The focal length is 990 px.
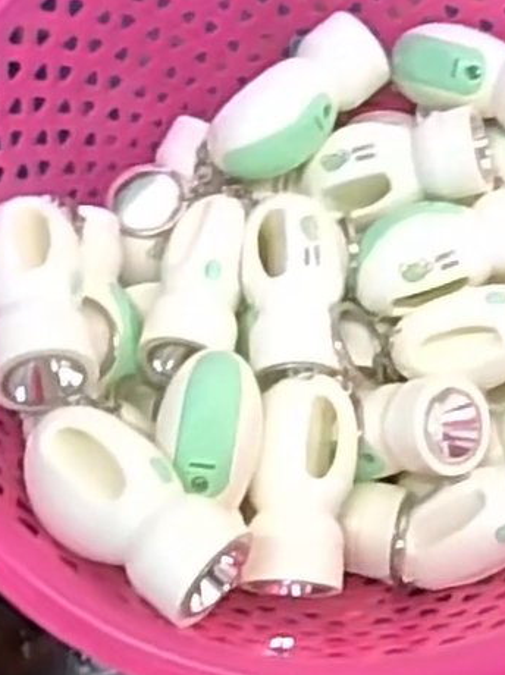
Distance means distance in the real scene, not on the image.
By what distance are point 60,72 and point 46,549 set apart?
16.2 cm

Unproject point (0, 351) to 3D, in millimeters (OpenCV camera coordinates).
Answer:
(-69, 4, 284)

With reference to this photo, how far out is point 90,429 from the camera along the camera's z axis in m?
0.265

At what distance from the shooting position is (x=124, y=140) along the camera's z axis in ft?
1.212

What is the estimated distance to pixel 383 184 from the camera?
0.329m

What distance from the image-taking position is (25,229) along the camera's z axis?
30.2cm

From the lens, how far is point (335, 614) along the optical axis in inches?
11.58

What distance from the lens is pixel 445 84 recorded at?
0.333m

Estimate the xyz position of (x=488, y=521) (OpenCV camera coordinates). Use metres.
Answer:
(0.068, 0.053, 0.280)

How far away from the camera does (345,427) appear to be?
30.3 centimetres

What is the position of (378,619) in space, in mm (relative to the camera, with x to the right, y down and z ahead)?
(37, 83, 289)

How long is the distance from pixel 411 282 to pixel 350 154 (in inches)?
2.01

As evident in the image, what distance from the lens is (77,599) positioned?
0.837ft

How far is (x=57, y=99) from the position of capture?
0.342 m

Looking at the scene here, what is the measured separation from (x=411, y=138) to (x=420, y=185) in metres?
0.016
